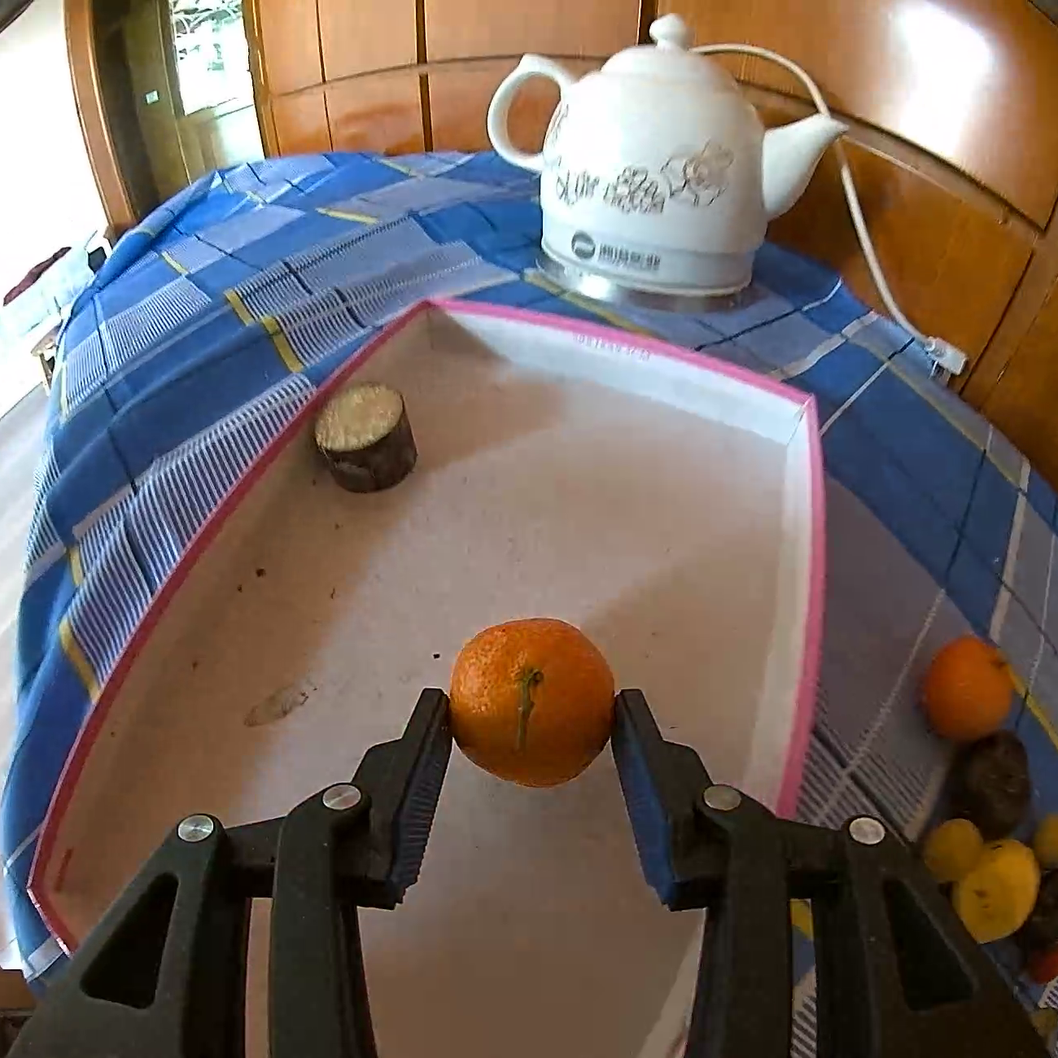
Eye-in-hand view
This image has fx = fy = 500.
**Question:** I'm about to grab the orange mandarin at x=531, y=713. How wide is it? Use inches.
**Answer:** 1.5 in

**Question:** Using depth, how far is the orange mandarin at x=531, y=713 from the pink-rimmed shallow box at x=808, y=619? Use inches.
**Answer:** 3.4 in

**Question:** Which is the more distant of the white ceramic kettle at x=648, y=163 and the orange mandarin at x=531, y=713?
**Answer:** The white ceramic kettle

